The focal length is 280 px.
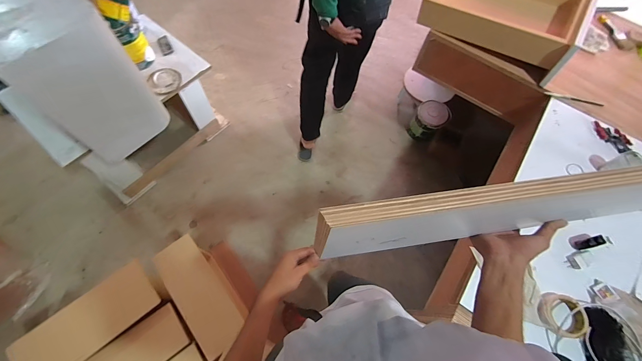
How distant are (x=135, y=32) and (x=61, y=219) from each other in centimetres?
102.7

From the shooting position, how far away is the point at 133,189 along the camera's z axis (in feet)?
5.162

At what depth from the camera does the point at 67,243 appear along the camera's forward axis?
1380 millimetres

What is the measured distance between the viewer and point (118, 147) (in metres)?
1.091

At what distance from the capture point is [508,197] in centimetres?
27.4

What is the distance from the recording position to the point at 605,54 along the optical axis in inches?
42.85

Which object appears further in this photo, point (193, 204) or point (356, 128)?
point (356, 128)

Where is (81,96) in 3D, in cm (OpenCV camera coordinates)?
(-77.3, -27.3, 90.1)

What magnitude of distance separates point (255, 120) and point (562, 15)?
1586 mm

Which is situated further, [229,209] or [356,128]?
[356,128]

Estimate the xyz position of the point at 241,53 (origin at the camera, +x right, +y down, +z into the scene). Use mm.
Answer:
(-615, -979, 2153)

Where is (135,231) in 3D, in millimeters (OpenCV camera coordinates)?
(-1058, 291, 1591)

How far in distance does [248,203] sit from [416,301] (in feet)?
3.482

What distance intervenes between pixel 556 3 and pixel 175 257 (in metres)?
1.773

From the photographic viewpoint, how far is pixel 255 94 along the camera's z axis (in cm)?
198.0

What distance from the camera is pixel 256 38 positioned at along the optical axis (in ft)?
7.262

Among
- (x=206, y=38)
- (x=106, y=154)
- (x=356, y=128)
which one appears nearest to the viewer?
(x=106, y=154)

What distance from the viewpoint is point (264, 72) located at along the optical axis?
6.767 ft

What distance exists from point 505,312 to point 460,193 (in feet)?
0.904

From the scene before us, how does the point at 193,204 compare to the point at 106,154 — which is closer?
the point at 106,154

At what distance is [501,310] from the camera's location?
41.9 centimetres

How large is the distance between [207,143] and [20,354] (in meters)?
1.193

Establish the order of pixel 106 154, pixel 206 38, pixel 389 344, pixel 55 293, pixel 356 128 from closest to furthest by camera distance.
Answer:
1. pixel 389 344
2. pixel 106 154
3. pixel 55 293
4. pixel 356 128
5. pixel 206 38
